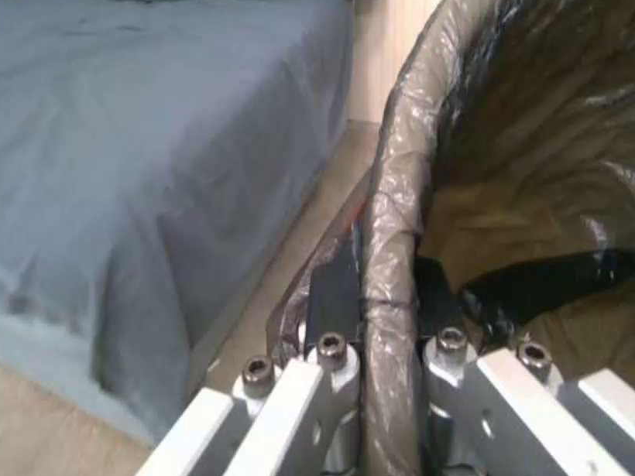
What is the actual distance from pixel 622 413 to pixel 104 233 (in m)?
0.398

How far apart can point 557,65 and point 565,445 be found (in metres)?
0.158

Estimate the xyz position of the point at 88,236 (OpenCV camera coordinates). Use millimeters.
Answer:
(-213, -1, 365)

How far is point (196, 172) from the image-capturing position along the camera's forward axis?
451 millimetres

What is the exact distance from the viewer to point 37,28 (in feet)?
2.528

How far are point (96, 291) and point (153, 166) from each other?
11.8cm

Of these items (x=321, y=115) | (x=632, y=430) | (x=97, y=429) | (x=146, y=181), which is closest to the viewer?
(x=632, y=430)

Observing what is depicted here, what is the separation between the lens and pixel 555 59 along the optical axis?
6.82 inches

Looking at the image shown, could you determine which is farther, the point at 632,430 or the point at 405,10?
the point at 405,10

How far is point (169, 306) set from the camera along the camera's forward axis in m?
0.413

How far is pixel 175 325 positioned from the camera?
0.419 m

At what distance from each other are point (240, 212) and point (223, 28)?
30.0 cm

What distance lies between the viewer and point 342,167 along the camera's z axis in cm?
94.3

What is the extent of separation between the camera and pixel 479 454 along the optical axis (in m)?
0.087

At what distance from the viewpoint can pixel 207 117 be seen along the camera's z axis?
19.15 inches

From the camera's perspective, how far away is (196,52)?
619 millimetres

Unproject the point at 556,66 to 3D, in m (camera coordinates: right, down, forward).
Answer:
(0.114, -0.061, 0.175)

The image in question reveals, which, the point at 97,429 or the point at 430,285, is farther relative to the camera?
the point at 97,429

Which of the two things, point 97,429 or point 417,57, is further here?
point 97,429

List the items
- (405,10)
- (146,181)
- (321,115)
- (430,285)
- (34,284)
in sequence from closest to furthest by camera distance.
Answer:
(430,285) < (34,284) < (146,181) < (321,115) < (405,10)

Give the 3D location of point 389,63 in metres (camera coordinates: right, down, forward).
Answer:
(0.181, -0.325, 0.942)

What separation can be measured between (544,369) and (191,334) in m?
0.426

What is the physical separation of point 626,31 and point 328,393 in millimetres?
187
